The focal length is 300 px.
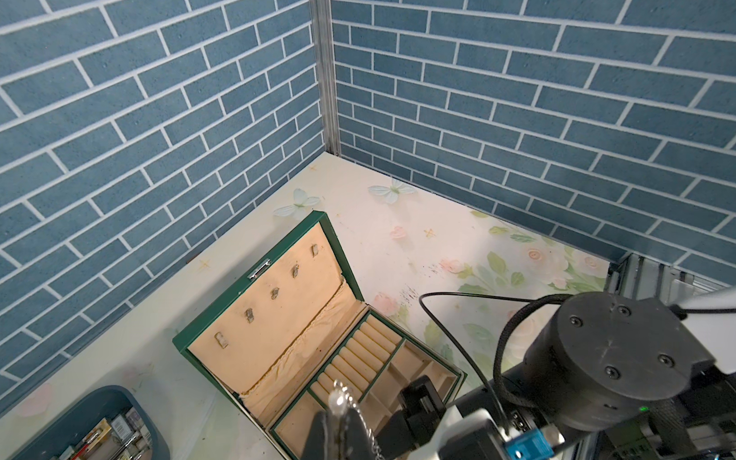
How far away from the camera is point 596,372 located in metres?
0.167

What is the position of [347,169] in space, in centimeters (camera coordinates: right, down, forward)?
(-6.1, -15.2, 83.2)

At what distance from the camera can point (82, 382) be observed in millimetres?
457

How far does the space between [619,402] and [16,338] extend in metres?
0.720

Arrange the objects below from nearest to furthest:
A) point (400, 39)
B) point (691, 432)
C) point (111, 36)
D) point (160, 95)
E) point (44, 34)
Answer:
1. point (691, 432)
2. point (44, 34)
3. point (111, 36)
4. point (160, 95)
5. point (400, 39)

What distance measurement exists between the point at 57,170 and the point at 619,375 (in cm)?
63.5

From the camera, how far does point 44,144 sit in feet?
1.222

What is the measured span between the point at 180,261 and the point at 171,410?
0.297 m

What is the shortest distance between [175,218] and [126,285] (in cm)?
14.8

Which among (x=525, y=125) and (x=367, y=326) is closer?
(x=367, y=326)

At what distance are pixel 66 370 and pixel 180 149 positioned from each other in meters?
0.416

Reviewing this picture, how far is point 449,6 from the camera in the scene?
0.565 meters

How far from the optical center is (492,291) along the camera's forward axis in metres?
0.586

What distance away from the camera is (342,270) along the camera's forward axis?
0.474 m

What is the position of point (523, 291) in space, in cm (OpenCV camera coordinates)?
(28.1, 10.8, 58.8)

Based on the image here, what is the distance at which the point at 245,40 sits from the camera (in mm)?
577

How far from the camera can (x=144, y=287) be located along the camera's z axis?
57.2cm

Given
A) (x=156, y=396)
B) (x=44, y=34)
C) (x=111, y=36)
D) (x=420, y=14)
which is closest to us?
(x=44, y=34)

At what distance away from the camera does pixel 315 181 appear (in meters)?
0.800

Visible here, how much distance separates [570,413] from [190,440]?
0.476 metres

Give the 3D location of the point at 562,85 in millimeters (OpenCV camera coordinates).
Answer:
(315, -220, 547)

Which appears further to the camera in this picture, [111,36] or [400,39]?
[400,39]

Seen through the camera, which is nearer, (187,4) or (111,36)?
(111,36)
